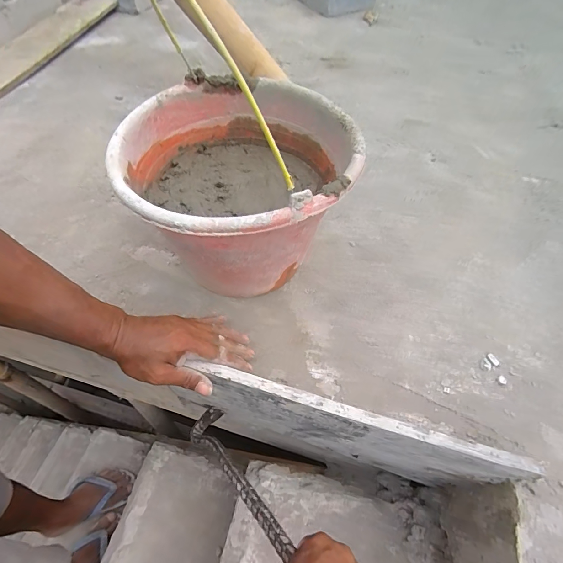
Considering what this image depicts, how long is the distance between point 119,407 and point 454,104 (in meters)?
1.821

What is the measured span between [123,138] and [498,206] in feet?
2.089

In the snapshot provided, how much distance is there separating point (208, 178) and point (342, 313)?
0.261 metres

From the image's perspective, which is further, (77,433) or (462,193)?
(77,433)

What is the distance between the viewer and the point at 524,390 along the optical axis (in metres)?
0.453

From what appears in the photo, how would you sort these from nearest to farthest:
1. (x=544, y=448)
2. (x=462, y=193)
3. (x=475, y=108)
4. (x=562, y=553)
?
1. (x=562, y=553)
2. (x=544, y=448)
3. (x=462, y=193)
4. (x=475, y=108)

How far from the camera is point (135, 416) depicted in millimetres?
1688

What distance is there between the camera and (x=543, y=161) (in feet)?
2.455

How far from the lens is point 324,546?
30.8 centimetres

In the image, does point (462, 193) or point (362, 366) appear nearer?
point (362, 366)

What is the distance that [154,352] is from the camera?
0.361m

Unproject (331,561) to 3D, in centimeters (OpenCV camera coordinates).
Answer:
(4.3, 24.4, 29.4)

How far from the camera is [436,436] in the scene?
36.0cm

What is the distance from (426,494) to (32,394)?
1.554 m

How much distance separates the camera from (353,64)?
38.24 inches

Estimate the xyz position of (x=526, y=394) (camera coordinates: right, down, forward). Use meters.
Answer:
(0.314, 0.146, 0.450)

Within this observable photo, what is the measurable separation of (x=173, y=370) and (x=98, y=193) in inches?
15.43

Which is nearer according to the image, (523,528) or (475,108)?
(523,528)

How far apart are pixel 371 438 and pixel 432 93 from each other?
0.831m

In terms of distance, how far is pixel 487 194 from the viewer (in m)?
0.670

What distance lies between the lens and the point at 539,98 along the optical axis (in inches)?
33.71

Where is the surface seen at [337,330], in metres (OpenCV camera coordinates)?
(0.078, 0.069, 0.484)

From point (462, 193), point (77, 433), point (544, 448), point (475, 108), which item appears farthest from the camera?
point (77, 433)
